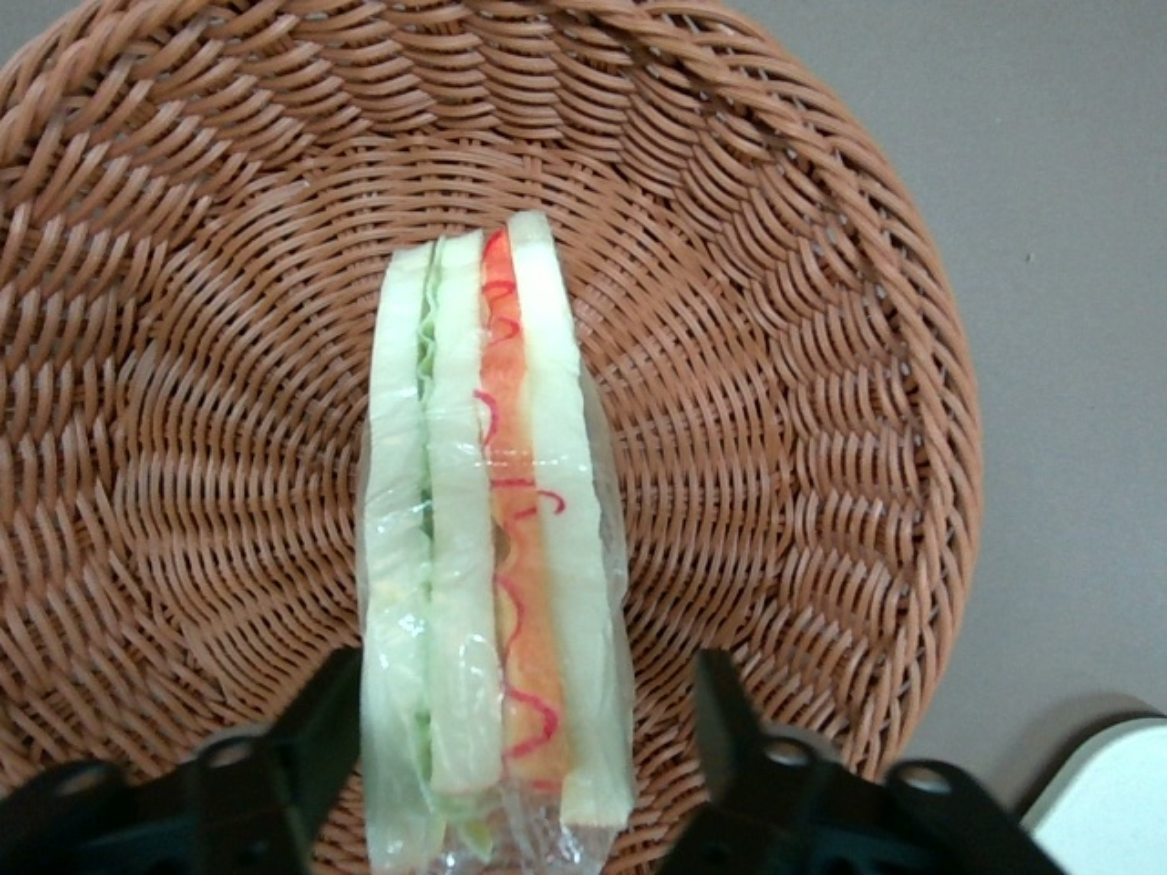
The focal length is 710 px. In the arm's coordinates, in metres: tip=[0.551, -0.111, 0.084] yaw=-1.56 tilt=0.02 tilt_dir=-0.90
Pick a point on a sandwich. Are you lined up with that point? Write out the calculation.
Sandwich: pixel (489, 549)
Spot straight below the gripper: (536, 673)
Gap right in the picture: about -0.008 m
Gap up in the picture: about 0.035 m
Picture right, in the arm's axes = (cos(yaw), sin(yaw)) = (cos(-1.56), sin(-1.56)) = (0.011, -1.000)
Picture up, in the arm's axes = (-sin(yaw), cos(yaw)) = (1.000, 0.011)
Move = gap right * picture right + gap up * picture up = -0.008 * (0.011, -1.000) + 0.035 * (1.000, 0.011) = (0.035, 0.008) m
Target = tip + move = (0.551, -0.111) + (0.035, 0.008) = (0.586, -0.103) m
Distance to move = sqrt(0.035^2 + 0.008^2) = 0.036 m
Lined up (within 0.02 m)? 0.036 >= 0.02, so no
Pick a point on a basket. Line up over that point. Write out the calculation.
Basket: pixel (803, 420)
Spot straight below the gripper: (536, 673)
Gap right in the picture: about 0.082 m
Gap up in the picture: about 0.050 m
Picture right, in the arm's axes = (cos(yaw), sin(yaw)) = (cos(-1.56), sin(-1.56)) = (0.011, -1.000)
Picture up, in the arm's axes = (-sin(yaw), cos(yaw)) = (1.000, 0.011)
Move = gap right * picture right + gap up * picture up = 0.082 * (0.011, -1.000) + 0.050 * (1.000, 0.011) = (0.051, -0.081) m
Target = tip + move = (0.551, -0.111) + (0.051, -0.081) = (0.602, -0.192) m
Distance to move = sqrt(0.051^2 + (-0.081)^2) = 0.096 m
Lined up to begin with (within 0.02 m)? 0.096 >= 0.02, so no
